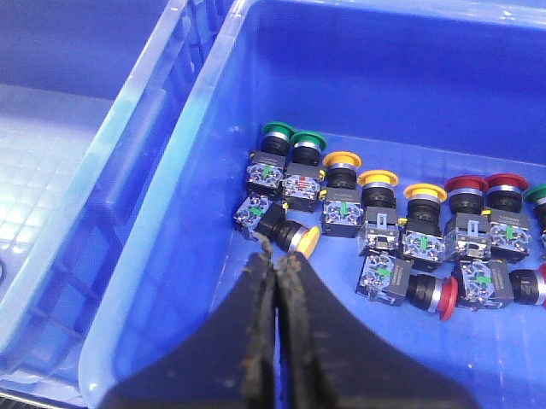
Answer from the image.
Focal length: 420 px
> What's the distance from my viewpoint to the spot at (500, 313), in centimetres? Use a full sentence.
From where the picture was taken, the spot at (500, 313) is about 36.5 cm away.
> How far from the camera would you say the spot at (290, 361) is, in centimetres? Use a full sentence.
The distance between the lens and the spot at (290, 361) is 8.5 cm.
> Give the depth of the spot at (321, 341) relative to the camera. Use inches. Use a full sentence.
The estimated depth of the spot at (321, 341) from the camera is 2.8 in.
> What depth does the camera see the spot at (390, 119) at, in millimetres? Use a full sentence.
The spot at (390, 119) lies at roughly 426 mm from the camera.
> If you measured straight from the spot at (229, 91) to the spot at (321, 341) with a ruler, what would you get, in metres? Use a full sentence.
The actual distance between the spot at (229, 91) and the spot at (321, 341) is close to 0.276 m.
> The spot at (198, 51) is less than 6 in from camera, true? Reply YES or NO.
NO.
